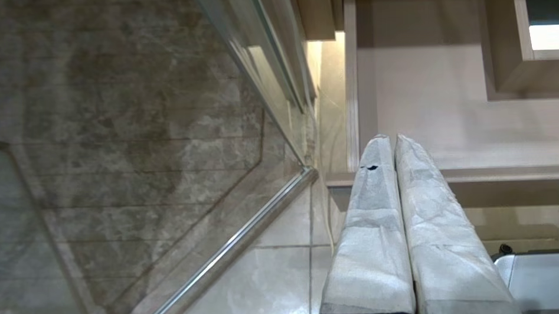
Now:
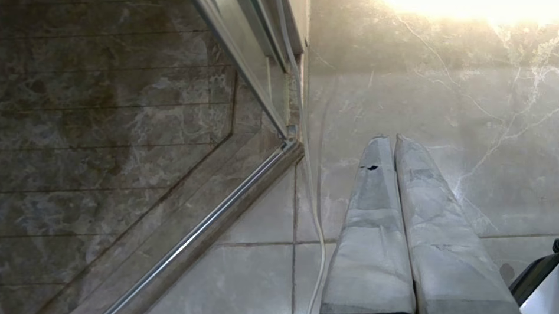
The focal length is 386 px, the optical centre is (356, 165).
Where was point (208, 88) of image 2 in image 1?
[241, 124]
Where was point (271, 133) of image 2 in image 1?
[292, 161]
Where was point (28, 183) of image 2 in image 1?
[104, 199]
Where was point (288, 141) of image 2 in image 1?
[306, 168]
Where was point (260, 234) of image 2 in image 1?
[284, 239]
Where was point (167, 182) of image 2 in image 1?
[211, 199]
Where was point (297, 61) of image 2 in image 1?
[312, 103]
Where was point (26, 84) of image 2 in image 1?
[98, 120]
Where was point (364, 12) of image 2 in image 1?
hidden
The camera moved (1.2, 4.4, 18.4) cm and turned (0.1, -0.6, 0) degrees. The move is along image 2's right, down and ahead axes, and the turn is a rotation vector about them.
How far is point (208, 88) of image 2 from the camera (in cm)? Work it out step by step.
Match in image 1: (241, 124)
Lens distortion: small
Corrected for the turn = (241, 124) rotated by (-0.1, 0.6, 0) degrees = (245, 125)
Disparity in x = 245 − 208 = 37 px
Pixels from centre = 245 − 356 = -111 px
Depth = (focal length × move right − pixels from centre × move ahead) / disparity = (386 × 1.2 − (-111) × 18.4) / 37 = (463.2 − (-2042.4)) / 37 = 2505.6 / 37 = 67.7 cm
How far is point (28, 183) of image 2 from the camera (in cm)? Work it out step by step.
Match in image 1: (104, 199)
Lens distortion: small
Corrected for the turn = (104, 199) rotated by (-0.1, 0.6, 0) degrees = (110, 199)
Disparity in x = 110 − 28 = 82 px
Pixels from centre = 110 − 356 = -246 px
Depth = (focal length × move right − pixels from centre × move ahead) / disparity = (386 × 1.2 − (-246) × 18.4) / 82 = (463.2 − (-4526.4)) / 82 = 4989.6 / 82 = 60.8 cm
